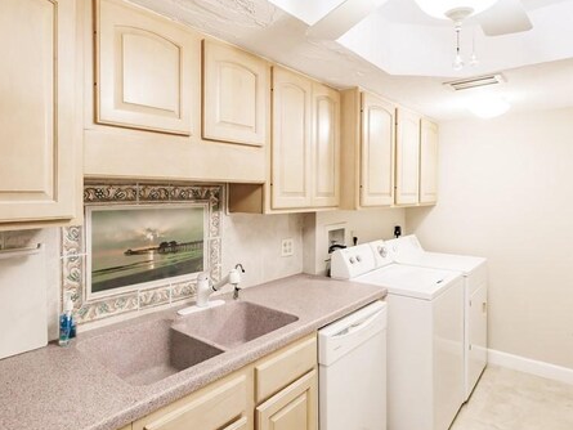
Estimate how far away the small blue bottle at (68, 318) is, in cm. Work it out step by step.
Endpoints: (69, 296), (66, 344)
Real span ≈ 17.8 cm
Span in pixels = √((69 − 66)² + (344 − 296)²) = 48 px
Focal length ≈ 370 px
Distance = focal length × real span / span in pixels = 370 × 17.8 / 48 = 137.2 cm
